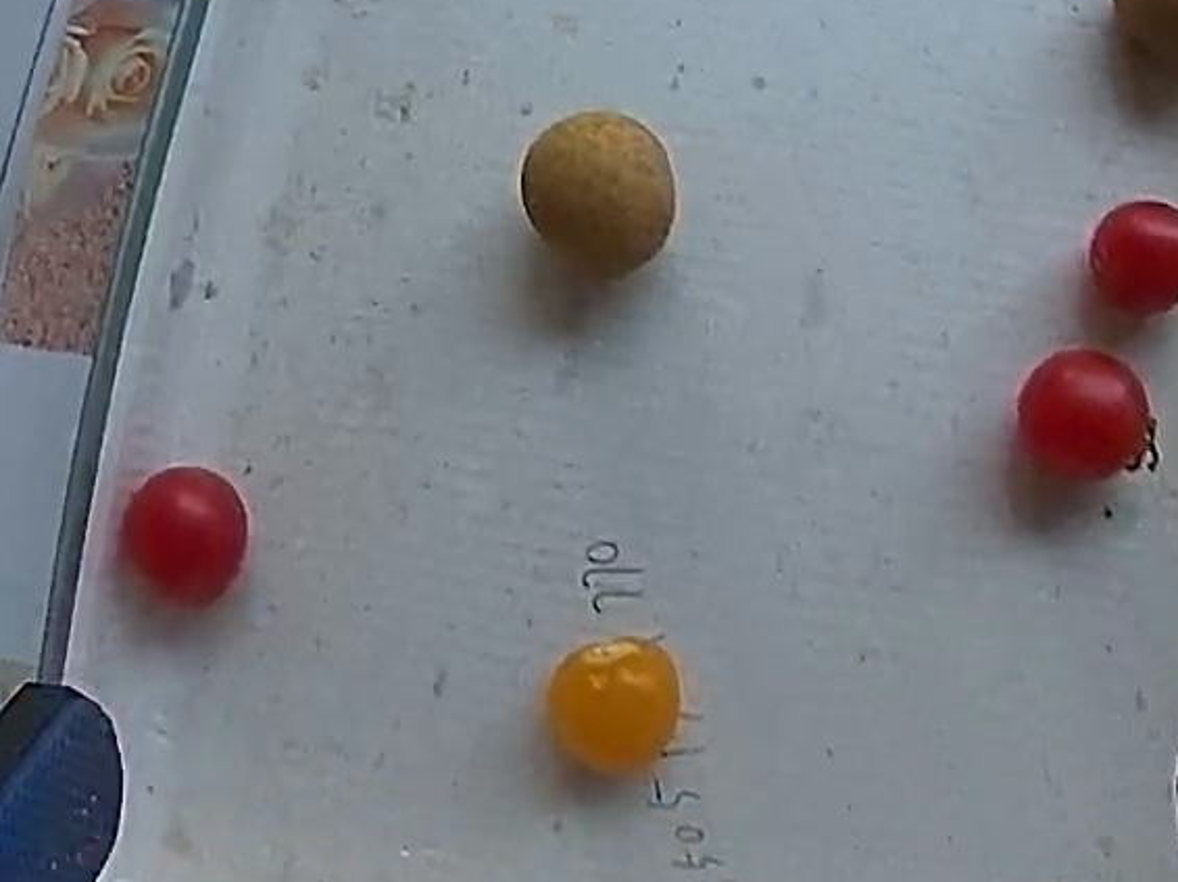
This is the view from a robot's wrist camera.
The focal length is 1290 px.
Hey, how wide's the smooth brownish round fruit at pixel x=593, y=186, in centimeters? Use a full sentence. The smooth brownish round fruit at pixel x=593, y=186 is approximately 2.7 cm in width.
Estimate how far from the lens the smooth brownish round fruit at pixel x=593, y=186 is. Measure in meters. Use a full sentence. The distance from the camera to the smooth brownish round fruit at pixel x=593, y=186 is 0.207 m.
